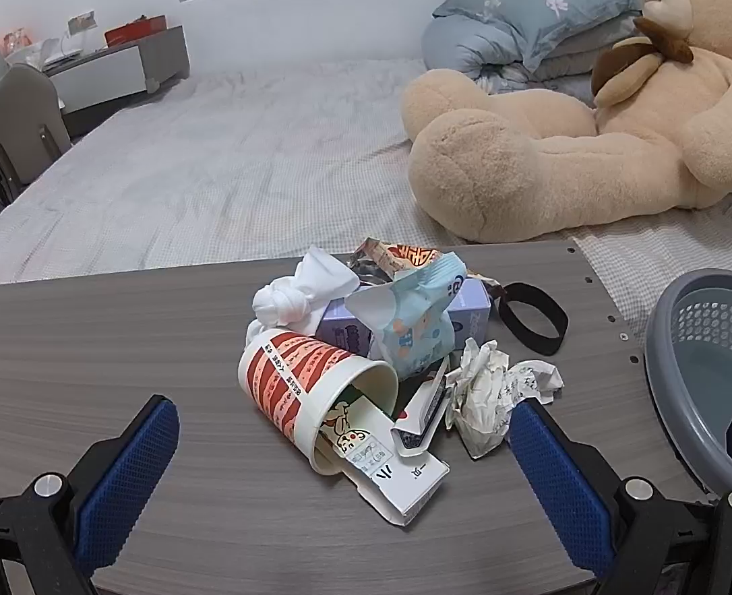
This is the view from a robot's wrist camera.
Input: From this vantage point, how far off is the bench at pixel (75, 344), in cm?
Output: 31.8 centimeters
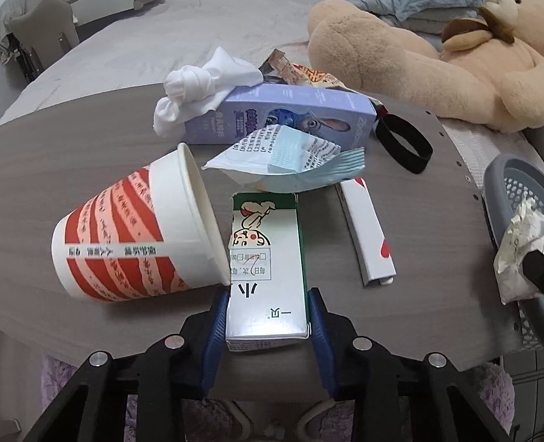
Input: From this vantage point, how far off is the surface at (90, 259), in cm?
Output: 9.4 centimeters
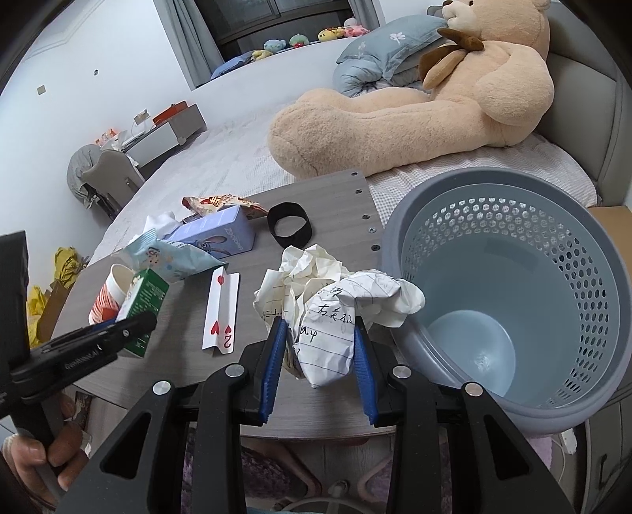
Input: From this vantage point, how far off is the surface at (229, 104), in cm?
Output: 140.0 centimeters
